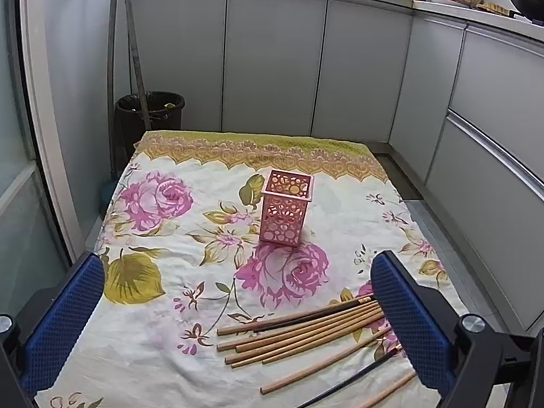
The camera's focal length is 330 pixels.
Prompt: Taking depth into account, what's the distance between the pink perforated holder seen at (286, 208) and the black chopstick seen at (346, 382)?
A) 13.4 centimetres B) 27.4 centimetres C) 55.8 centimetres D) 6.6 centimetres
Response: B

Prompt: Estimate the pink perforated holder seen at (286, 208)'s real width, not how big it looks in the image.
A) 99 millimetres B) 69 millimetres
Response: B

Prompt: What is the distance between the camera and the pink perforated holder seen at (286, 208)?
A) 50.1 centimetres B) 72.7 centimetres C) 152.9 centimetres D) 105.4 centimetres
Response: A

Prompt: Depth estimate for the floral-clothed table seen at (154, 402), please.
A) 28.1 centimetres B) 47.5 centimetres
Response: A

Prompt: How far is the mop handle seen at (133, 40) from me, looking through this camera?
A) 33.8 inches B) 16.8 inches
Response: A

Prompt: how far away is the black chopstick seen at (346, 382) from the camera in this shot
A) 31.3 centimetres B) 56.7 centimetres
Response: A

